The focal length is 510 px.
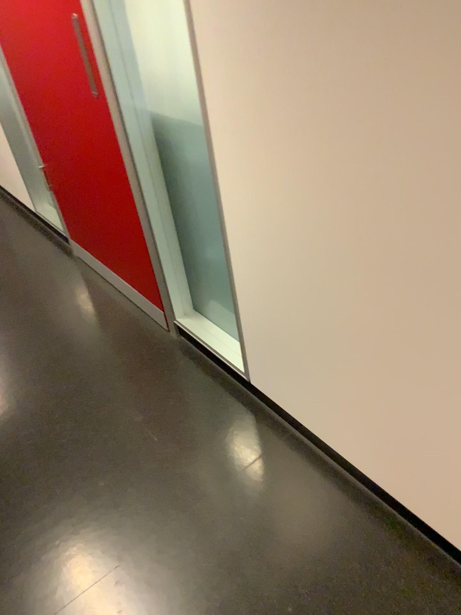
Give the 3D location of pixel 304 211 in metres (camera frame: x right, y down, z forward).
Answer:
(0.15, -0.18, 1.03)

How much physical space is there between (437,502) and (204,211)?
1030 mm

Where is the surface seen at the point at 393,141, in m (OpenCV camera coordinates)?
(0.25, -0.24, 0.78)

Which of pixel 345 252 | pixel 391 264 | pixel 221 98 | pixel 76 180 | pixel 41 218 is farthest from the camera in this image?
pixel 41 218

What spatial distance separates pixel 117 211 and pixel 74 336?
22.6 inches

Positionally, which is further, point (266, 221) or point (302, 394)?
point (302, 394)

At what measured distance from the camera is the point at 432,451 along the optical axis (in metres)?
1.05

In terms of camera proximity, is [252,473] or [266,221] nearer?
[266,221]

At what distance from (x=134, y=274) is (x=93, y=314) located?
0.28 m

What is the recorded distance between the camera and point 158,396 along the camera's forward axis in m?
1.79

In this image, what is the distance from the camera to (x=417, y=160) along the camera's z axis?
0.76 meters

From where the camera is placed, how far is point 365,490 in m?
1.36

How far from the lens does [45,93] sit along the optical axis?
6.64 ft

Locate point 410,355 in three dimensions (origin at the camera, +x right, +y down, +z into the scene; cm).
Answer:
(35, 10, 97)

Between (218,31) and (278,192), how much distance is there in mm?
334

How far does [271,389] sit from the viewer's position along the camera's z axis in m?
1.56

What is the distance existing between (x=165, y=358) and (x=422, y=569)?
3.63 ft

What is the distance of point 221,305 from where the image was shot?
1824 mm

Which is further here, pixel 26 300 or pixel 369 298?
pixel 26 300

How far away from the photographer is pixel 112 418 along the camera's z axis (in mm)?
1734

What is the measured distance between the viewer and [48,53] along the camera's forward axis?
1.81 meters

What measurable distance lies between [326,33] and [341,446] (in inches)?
39.9

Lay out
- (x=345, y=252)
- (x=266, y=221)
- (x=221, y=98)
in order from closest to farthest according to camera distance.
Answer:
1. (x=345, y=252)
2. (x=221, y=98)
3. (x=266, y=221)
